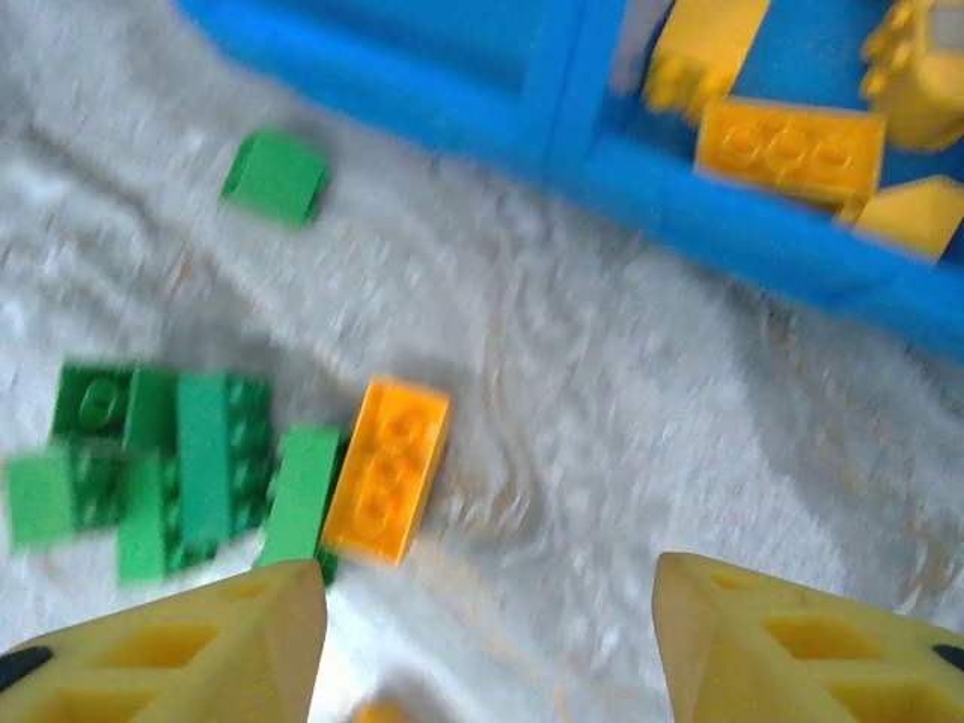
What's the distance from the claw tips to the orange lego at (x=386, y=466) in cm? A rough figure will do. Digits only.
13
